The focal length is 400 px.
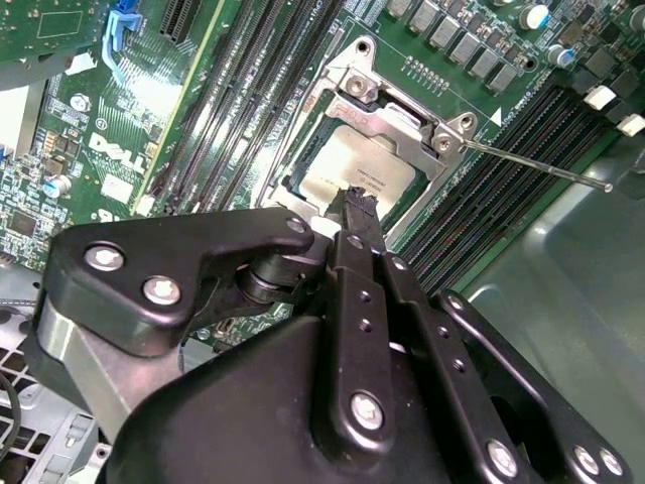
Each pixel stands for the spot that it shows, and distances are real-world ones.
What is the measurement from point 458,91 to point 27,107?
18.2 cm

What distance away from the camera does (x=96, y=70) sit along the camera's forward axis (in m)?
0.166

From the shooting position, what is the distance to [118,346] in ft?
0.224

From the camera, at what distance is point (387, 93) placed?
169mm

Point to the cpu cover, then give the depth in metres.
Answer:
(398,121), 0.165 metres

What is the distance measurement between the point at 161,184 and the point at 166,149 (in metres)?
0.028

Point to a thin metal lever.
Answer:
(535, 164)

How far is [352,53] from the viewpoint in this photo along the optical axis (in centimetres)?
16.1

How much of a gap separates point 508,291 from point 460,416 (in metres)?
0.146

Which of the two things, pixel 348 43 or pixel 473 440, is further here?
pixel 348 43

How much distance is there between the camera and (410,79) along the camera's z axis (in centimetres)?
16.7

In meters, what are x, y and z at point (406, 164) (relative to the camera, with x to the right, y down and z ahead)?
(0.038, -0.033, 0.178)

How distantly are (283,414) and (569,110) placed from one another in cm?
17.5

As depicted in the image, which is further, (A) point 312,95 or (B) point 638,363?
(A) point 312,95

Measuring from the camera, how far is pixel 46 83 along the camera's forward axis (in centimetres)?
16.9

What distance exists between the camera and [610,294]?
0.504ft

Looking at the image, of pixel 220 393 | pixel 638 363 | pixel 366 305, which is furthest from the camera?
pixel 638 363

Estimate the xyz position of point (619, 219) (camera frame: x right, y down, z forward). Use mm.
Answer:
(126, -9, 167)

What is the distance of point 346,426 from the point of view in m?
0.060
